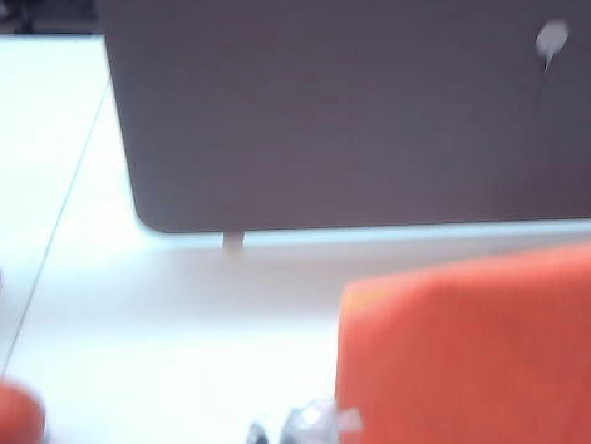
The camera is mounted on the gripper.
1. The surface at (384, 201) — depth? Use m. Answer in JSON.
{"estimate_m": 0.638}
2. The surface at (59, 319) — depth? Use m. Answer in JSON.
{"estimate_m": 0.567}
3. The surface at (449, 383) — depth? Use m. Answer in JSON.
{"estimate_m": 0.307}
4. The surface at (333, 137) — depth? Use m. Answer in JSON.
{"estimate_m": 0.582}
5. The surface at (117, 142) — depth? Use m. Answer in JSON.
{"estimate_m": 0.867}
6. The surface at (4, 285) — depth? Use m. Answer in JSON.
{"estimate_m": 0.605}
